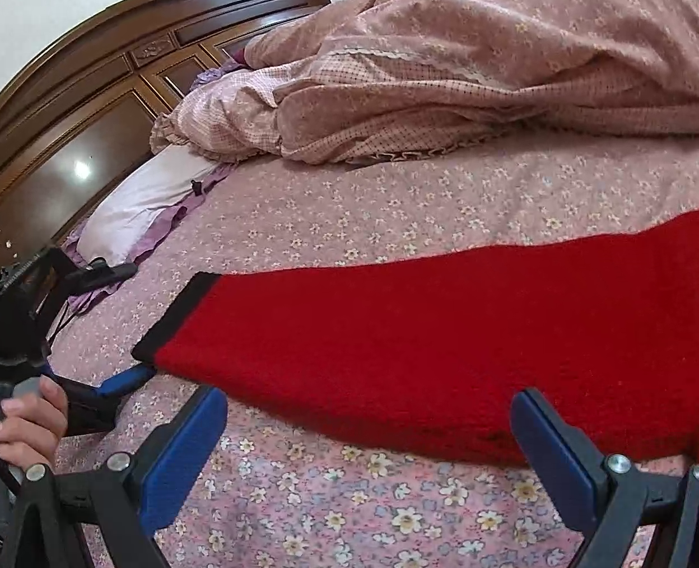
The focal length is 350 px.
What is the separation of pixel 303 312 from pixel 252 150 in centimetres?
44.5

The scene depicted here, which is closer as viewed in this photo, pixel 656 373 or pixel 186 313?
pixel 656 373

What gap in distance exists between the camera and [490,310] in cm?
16.6

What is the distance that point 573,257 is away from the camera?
0.167 metres

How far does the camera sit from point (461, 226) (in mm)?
238

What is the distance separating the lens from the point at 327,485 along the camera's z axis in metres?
0.138

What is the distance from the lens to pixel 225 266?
1.089 ft

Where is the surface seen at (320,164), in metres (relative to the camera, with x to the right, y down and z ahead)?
(-0.039, -0.154, 0.427)

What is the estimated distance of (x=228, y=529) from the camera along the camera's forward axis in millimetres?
133

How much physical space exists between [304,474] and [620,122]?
1.264 ft

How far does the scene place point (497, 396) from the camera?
0.130m

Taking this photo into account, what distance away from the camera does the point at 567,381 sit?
0.394 feet

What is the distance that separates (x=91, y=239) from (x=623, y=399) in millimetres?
792

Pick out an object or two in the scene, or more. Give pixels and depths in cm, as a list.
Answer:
- sweater [494,327]: 15.8 cm

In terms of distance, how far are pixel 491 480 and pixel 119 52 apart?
1.329m

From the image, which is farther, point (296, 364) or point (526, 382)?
point (296, 364)

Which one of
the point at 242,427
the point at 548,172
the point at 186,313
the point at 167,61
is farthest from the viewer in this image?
the point at 167,61

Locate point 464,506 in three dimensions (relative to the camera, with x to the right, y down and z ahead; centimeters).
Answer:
(4.5, 8.9, 11.0)
